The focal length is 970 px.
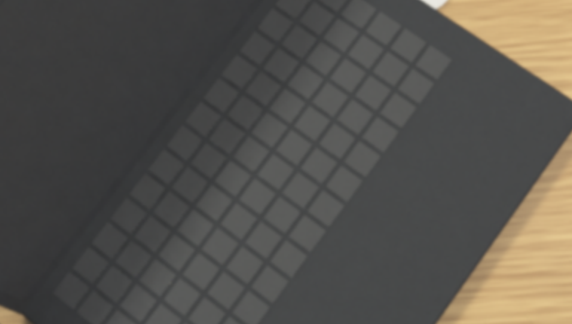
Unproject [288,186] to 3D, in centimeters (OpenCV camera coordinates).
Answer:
(0.2, 1.5, 59.6)

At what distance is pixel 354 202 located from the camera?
0.594 metres

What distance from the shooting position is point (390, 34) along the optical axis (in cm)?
61.1

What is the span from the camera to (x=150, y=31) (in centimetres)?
54.3

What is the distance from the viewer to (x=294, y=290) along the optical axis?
58.6cm

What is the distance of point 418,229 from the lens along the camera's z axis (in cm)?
59.0

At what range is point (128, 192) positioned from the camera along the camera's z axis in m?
0.599

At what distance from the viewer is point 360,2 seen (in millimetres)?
616

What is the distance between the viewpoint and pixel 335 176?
59.6cm

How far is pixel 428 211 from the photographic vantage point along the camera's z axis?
23.31 inches
